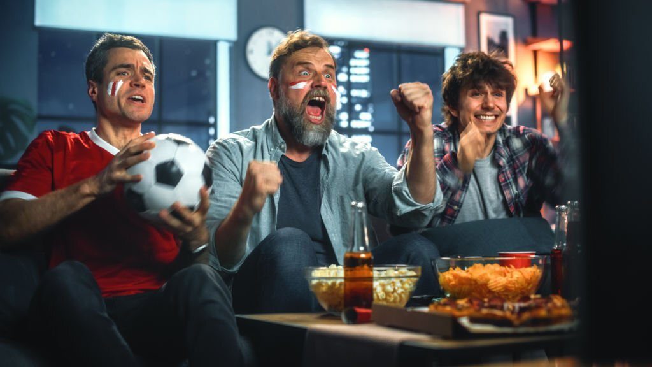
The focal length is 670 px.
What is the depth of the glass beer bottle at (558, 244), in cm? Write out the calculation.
Edges: (561, 205), (556, 294)
True size ≈ 17.6 cm
Size in the image = sqrt((561 - 556)^2 + (294 - 205)^2) = 89 px
Depth = focal length * true size / size in the image = 670 * 17.6 / 89 = 132.5 cm
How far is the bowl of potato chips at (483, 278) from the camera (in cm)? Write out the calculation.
Edges: (437, 279), (543, 277)
True size ≈ 18.7 cm
Size in the image = sqrt((543 - 437)^2 + (279 - 277)^2) = 106 px
Depth = focal length * true size / size in the image = 670 * 18.7 / 106 = 118.2 cm
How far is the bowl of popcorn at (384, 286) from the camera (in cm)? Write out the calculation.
Edges: (306, 276), (420, 275)
True size ≈ 19.7 cm
Size in the image = sqrt((420 - 306)^2 + (276 - 275)^2) = 114 px
Depth = focal length * true size / size in the image = 670 * 19.7 / 114 = 115.8 cm
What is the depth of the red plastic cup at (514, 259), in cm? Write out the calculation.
Edges: (498, 255), (536, 254)
True size ≈ 7.1 cm
Size in the image = sqrt((536 - 498)^2 + (255 - 254)^2) = 38 px
Depth = focal length * true size / size in the image = 670 * 7.1 / 38 = 125.2 cm
